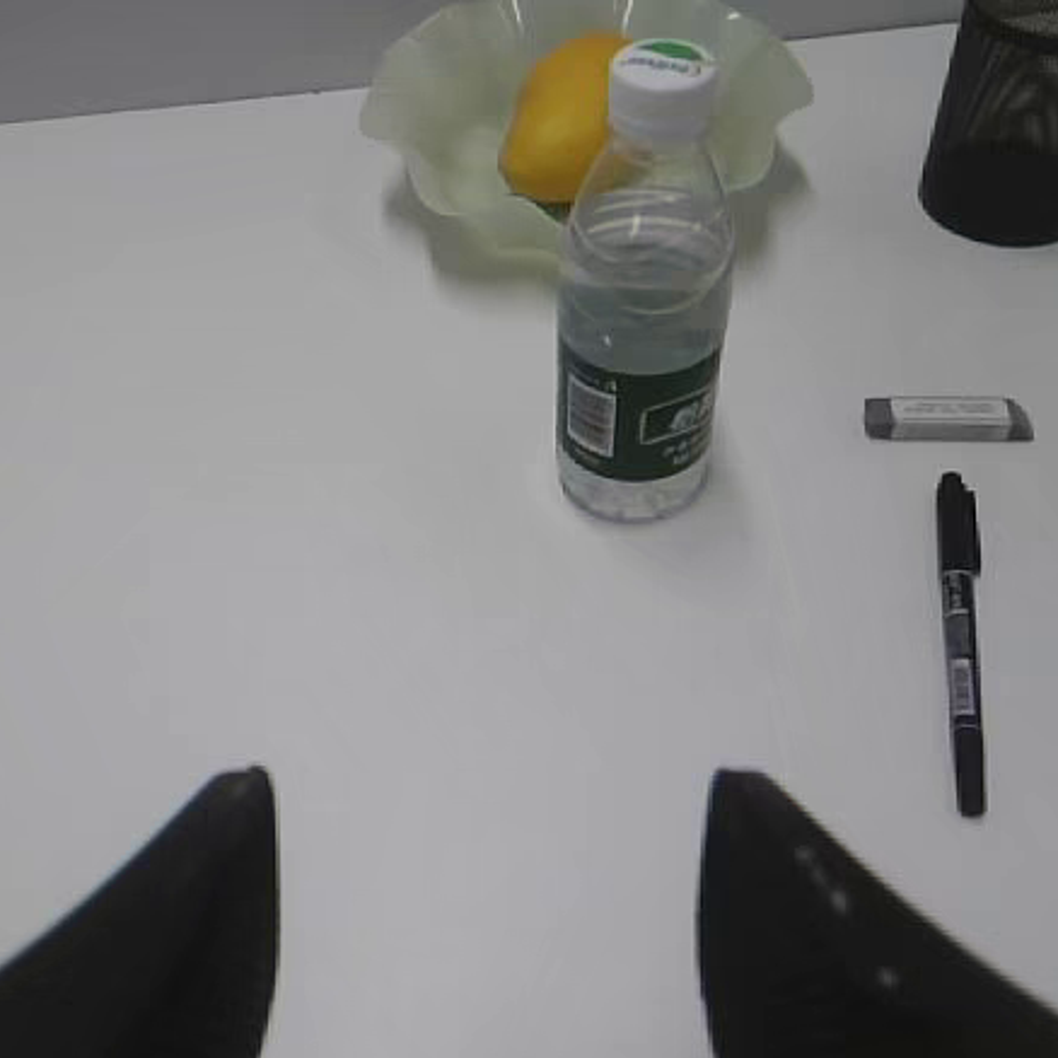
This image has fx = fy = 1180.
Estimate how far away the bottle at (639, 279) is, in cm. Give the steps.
True size ≈ 5.3 cm
Opposite edges: (561, 271), (727, 288)
Size in the image = sqrt((727 - 561)^2 + (288 - 271)^2) = 167 px
Depth = focal length * true size / size in the image = 1180 * 5.3 / 167 = 37.4 cm
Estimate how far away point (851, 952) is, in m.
0.084
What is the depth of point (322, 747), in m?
0.399
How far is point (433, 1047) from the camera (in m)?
0.333
